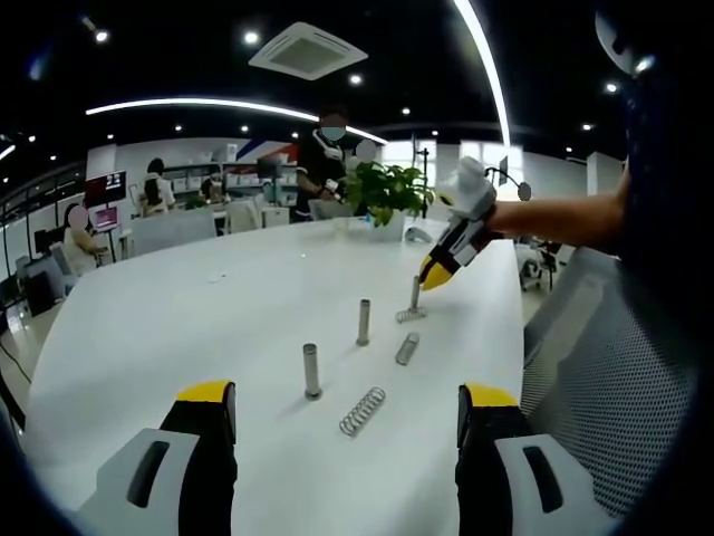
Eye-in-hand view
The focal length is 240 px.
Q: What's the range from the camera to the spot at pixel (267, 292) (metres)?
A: 0.43 m.
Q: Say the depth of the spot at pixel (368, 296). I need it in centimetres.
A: 42 cm.
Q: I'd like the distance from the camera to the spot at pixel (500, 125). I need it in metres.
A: 3.20 m.
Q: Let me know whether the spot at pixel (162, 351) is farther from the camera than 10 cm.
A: Yes.
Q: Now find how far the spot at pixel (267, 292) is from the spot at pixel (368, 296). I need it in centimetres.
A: 19 cm.
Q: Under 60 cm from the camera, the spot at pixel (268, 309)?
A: Yes.
